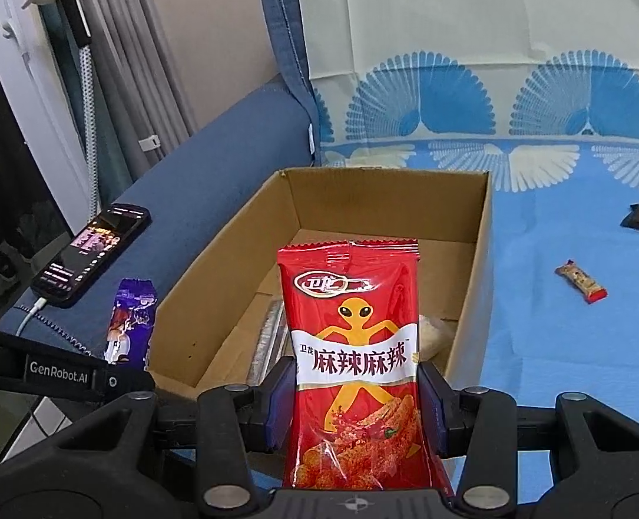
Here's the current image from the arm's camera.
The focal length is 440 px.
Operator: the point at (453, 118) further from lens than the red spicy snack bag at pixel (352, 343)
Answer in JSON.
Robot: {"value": true}
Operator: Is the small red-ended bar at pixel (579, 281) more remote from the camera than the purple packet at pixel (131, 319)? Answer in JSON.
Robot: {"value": true}
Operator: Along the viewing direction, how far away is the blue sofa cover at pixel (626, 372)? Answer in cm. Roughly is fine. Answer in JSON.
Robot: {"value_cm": 35}
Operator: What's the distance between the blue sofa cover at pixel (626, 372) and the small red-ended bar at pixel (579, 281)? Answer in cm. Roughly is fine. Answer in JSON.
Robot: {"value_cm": 13}
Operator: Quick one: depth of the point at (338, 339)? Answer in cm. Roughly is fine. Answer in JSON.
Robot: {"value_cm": 14}
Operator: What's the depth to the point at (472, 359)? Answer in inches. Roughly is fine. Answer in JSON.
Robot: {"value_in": 14}
